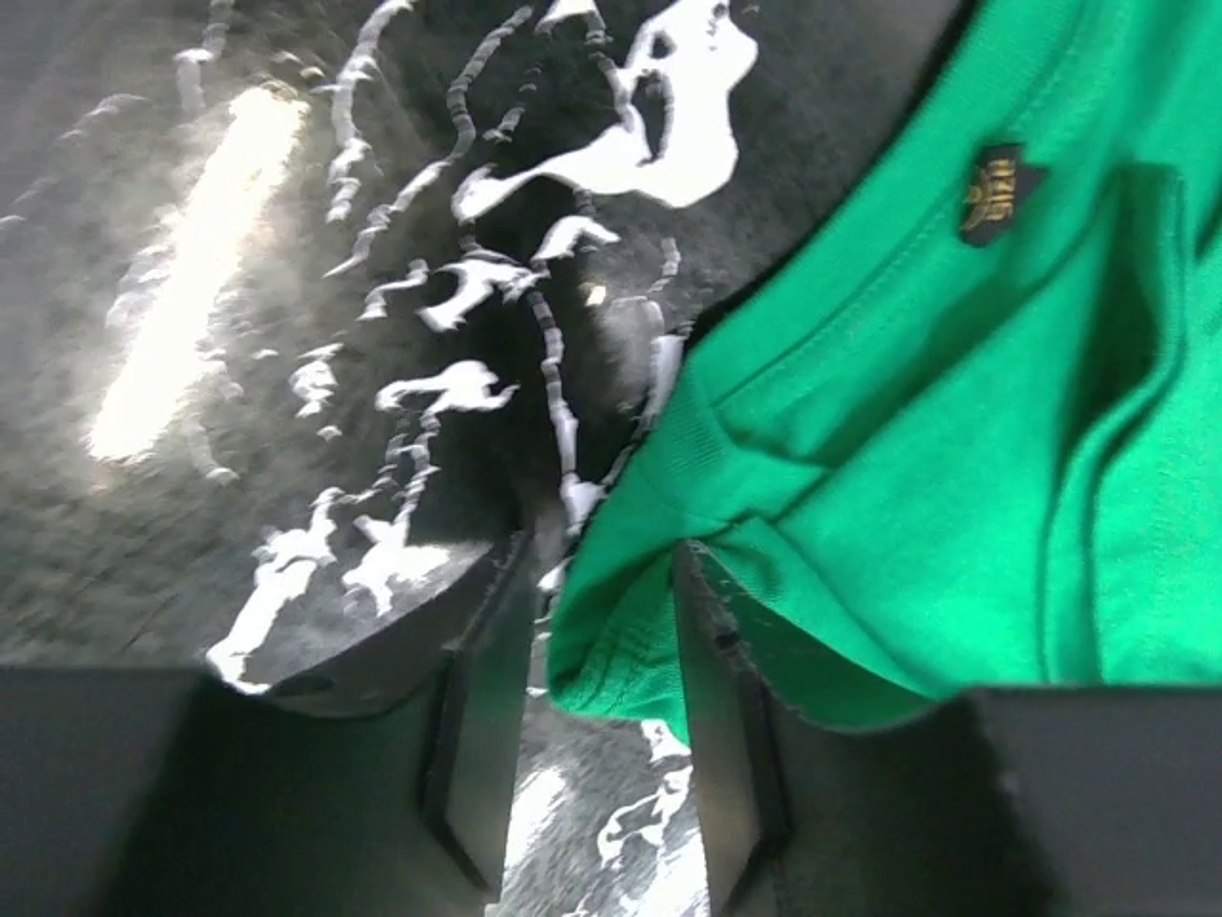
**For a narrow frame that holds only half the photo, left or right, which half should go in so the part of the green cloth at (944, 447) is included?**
Right

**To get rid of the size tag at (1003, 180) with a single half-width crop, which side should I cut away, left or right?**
Right

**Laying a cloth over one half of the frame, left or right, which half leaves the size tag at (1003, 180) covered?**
Right

